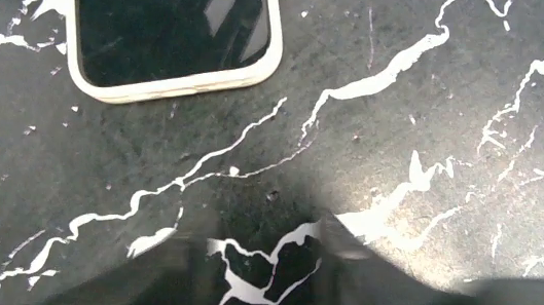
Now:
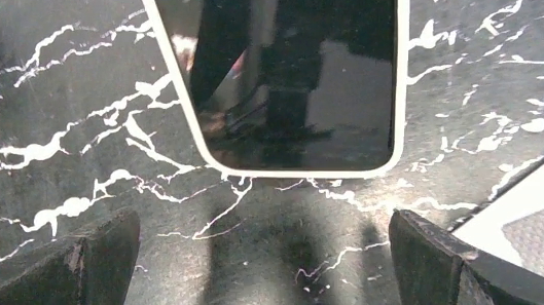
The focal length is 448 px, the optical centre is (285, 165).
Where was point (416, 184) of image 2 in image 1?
out of view
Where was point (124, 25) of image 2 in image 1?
[10, 269]
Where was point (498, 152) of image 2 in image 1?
out of view
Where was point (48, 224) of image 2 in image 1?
out of view
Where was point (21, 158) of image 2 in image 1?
out of view
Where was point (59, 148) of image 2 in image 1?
out of view
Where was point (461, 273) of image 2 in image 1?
on the gripper
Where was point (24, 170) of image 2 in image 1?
out of view
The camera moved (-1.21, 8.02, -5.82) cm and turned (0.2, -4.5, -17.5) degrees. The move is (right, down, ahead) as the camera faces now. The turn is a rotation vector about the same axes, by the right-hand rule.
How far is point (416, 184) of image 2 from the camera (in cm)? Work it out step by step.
Same point in image 1: out of view, so can't triangulate
Estimated depth ~ 19.8 cm
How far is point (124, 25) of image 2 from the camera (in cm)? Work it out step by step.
Same point in image 1: (10, 269)
Lens distortion: small
Without the rotation = (10, 269) rotated by (-0.2, 4.5, 17.5) degrees = (38, 187)
Disparity in y = 187 - 25 = 162 px
Pixels from centre = 187 - 165 = 22 px
Depth = (focal length * move down - pixels from centre * move ahead) / disparity = (448 * 8.02 - 22 * (-5.82)) / 162 = (3592.96 - (-128.04)) / 162 = 3721 / 162 = 23.0 cm
